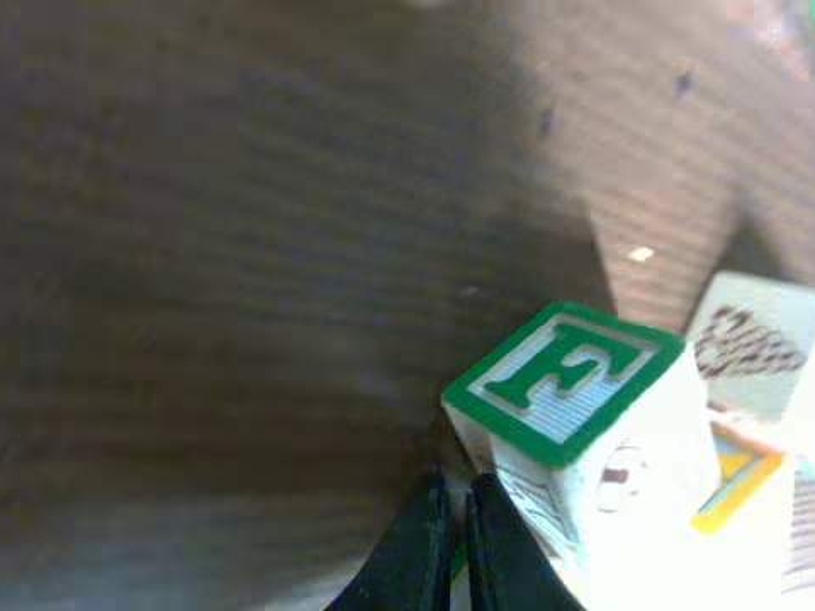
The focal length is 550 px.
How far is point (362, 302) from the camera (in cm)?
8.2
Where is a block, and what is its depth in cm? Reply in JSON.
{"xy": [578, 413], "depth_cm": 7.9}
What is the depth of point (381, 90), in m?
0.077
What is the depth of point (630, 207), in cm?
11.1
